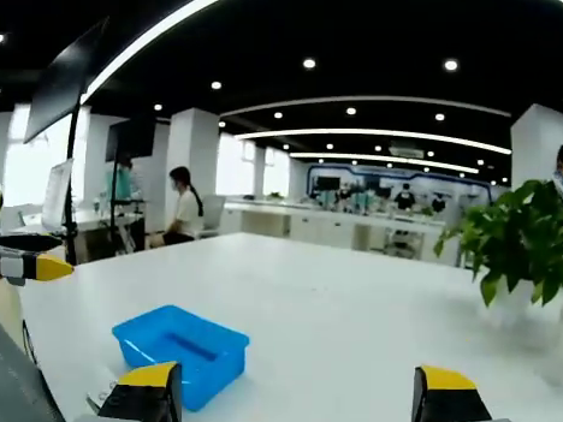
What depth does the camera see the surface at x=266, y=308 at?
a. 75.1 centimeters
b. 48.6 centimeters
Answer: b
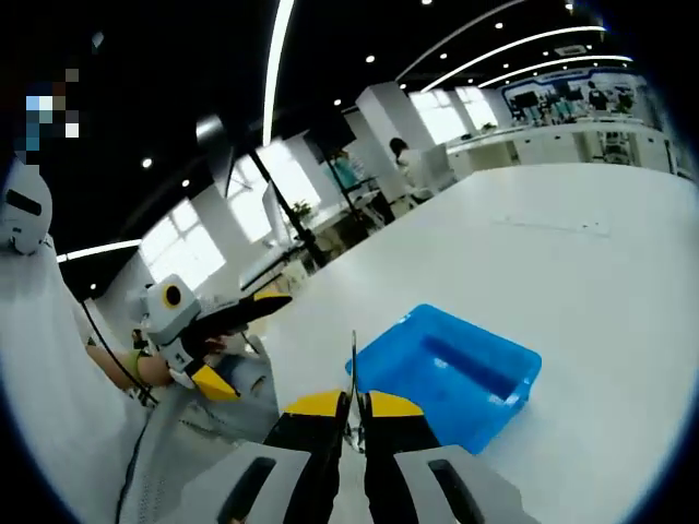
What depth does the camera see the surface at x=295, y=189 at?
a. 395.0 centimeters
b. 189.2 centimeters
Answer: a
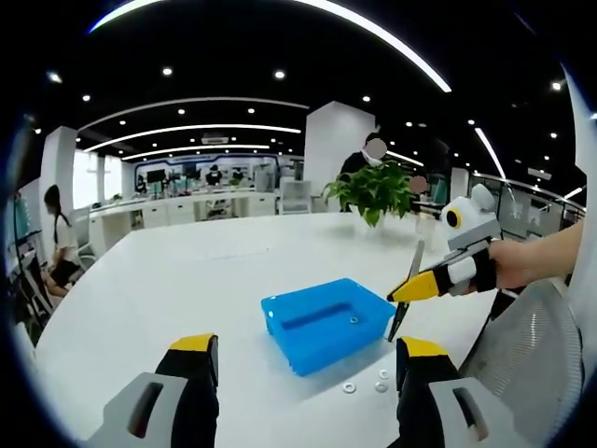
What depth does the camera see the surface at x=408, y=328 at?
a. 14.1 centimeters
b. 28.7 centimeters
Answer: b
